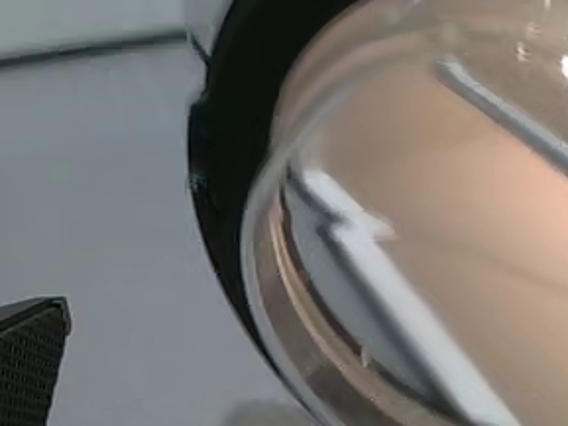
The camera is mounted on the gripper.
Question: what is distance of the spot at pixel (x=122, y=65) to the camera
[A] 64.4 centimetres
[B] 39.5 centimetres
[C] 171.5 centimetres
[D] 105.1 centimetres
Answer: C

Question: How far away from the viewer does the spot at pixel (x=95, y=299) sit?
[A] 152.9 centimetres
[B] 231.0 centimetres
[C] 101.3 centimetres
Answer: C

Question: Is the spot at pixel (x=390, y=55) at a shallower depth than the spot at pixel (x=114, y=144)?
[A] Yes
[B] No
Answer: A

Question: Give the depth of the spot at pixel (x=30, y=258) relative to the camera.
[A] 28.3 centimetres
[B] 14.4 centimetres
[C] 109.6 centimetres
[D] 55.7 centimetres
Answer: C

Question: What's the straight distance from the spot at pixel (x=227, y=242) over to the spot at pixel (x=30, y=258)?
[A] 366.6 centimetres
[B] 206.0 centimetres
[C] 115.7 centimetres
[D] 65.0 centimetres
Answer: D

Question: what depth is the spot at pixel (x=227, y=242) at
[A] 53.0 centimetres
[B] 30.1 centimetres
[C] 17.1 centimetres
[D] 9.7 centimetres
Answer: A

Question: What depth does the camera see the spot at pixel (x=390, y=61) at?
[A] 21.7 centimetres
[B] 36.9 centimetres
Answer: B

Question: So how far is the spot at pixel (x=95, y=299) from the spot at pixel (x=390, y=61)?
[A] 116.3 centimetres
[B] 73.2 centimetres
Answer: B

